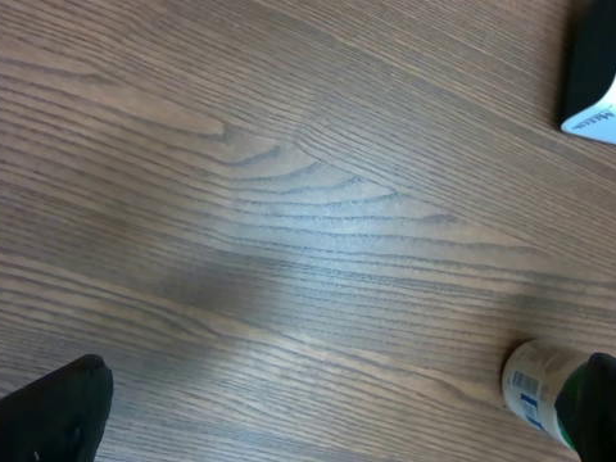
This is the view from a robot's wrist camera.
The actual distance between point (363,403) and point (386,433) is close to 3.0 cm.
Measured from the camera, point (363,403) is 30.3 cm away.
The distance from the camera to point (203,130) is 28.2 cm.
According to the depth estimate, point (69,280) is 26.6 cm from the camera.
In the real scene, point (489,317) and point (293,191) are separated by 18.6 cm, point to point.
